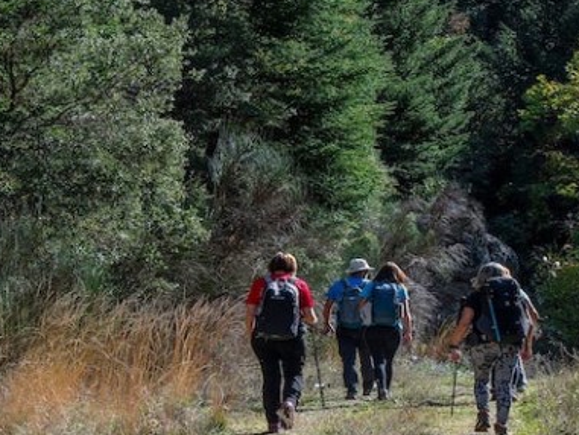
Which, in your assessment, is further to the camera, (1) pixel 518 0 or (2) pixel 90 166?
(1) pixel 518 0

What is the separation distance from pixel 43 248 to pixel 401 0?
25327 millimetres

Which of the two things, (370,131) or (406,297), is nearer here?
(406,297)

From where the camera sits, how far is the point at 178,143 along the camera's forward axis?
18051 mm

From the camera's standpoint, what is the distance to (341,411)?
557 inches

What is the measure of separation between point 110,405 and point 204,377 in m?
2.70

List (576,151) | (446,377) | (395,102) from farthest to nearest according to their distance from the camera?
(576,151) → (395,102) → (446,377)

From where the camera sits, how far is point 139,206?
17268 millimetres

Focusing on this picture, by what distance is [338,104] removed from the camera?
1013 inches

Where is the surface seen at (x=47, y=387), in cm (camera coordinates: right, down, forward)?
(-203, 142, 1148)

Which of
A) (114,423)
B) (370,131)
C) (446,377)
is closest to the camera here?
(114,423)

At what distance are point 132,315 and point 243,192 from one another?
29.2 ft

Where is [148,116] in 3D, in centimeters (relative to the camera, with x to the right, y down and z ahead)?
(-181, -130, 1734)

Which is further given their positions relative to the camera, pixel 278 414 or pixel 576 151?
pixel 576 151

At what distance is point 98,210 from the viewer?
16811 millimetres

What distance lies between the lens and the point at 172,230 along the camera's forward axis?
18983 millimetres

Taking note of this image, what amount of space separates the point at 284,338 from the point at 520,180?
3977 centimetres

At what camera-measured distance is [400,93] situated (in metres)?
36.2

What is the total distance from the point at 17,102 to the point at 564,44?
123ft

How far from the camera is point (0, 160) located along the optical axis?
53.4 feet

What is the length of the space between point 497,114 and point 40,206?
1450 inches

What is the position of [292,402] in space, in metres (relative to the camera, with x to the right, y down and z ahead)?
(0.03, 1.70, 12.40)

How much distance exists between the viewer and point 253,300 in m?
12.2
